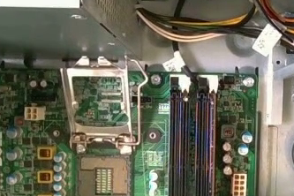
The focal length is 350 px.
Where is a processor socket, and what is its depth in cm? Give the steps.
Position in the image: (103, 179)
Endpoints: (79, 182), (129, 182)
Size in the image = 129 - 79 = 50 px
True size ≈ 3.9 cm
Depth = focal length × true size / size in the image = 350 × 3.9 / 50 = 27.3 cm
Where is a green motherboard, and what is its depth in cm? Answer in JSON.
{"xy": [22, 170], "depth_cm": 27.0}
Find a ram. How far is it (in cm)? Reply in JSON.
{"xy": [205, 162], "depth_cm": 26.7}
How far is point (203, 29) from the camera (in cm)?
26.6
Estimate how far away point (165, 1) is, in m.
0.277
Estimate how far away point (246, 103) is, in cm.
27.3
